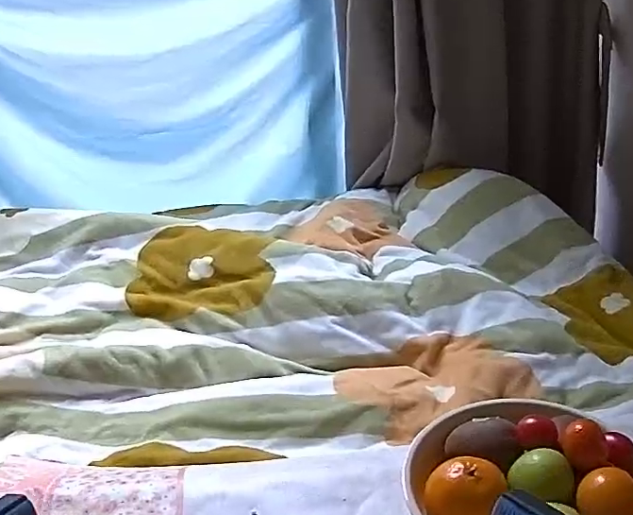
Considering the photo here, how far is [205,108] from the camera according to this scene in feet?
5.473

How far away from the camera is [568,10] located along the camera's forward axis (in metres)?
1.480

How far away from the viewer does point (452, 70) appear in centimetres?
139.8

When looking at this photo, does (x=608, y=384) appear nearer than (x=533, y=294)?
Yes

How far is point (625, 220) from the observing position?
1.525m

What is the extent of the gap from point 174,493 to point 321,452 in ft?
1.078

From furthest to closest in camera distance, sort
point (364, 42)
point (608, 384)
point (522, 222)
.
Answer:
1. point (364, 42)
2. point (522, 222)
3. point (608, 384)

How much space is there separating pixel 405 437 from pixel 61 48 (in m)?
1.229

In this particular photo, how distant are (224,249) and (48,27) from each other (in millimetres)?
783

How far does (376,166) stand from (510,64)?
1.275 feet

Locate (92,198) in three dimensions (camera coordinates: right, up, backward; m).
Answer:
(-0.549, 0.152, -1.683)

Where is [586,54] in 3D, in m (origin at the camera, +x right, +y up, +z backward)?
(0.622, 0.477, -1.497)

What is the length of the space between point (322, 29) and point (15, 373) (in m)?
1.075

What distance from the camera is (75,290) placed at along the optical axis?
1.178m

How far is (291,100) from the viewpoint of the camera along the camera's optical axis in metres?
1.694

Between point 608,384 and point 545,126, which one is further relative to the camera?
point 545,126

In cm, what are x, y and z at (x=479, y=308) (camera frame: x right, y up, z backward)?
(25.3, -7.5, -107.0)

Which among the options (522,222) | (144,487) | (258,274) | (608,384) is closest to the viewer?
(144,487)

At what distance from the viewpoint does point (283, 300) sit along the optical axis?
3.563 feet

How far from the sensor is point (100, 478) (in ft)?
1.827

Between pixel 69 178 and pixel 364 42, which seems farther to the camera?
pixel 69 178

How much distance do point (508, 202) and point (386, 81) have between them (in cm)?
36.6

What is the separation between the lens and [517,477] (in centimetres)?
47.8
